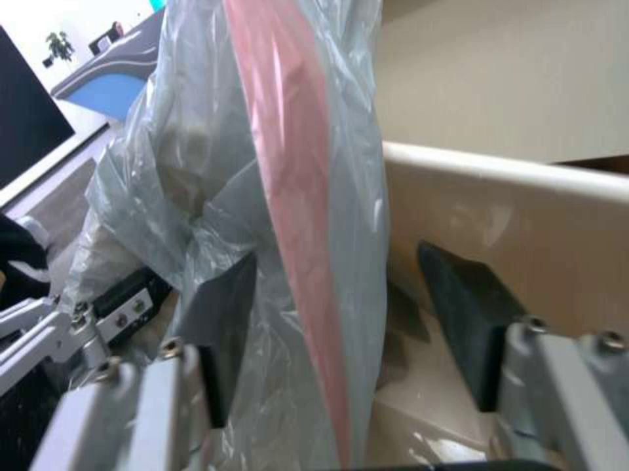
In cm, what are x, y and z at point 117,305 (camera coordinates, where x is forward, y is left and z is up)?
(17.5, 10.9, -2.9)

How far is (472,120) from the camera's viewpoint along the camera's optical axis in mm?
321

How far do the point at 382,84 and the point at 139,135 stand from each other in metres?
0.26

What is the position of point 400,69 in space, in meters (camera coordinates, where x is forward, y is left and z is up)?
(0.323, -0.086, 0.127)

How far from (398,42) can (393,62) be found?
0.02m

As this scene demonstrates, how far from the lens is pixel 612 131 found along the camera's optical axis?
27.3 centimetres

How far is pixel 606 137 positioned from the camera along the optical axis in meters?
0.28

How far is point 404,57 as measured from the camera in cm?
31.5

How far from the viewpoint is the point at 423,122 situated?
0.34 metres

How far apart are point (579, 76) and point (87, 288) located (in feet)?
1.23

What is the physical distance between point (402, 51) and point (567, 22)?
12.9 cm

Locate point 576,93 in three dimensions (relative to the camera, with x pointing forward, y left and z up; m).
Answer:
(0.269, -0.223, 0.092)

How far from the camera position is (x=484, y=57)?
28.5cm

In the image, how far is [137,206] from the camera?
163mm

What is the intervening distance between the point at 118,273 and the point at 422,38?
0.944ft

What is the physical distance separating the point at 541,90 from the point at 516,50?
37 millimetres

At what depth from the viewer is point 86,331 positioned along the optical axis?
155mm

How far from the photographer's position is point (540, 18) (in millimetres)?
253
